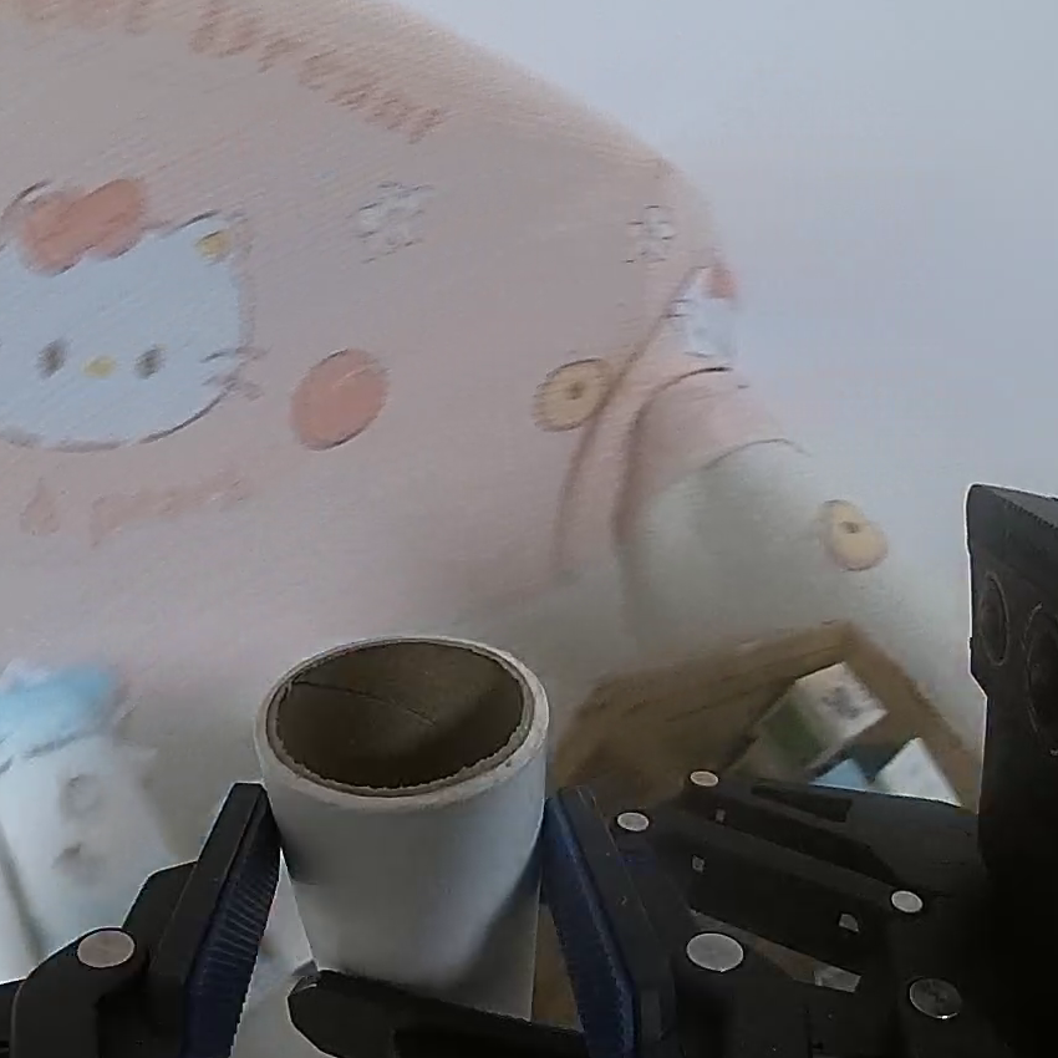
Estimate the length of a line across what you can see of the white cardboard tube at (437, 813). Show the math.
Actual size ~ 4.2 cm
Edges: (267, 794), (540, 826)
Size in the image = sqrt((540 - 267)**2 + (826 - 794)**2) = 275 px
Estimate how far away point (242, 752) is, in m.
0.444
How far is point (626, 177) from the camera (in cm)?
55.4
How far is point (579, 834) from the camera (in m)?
0.108
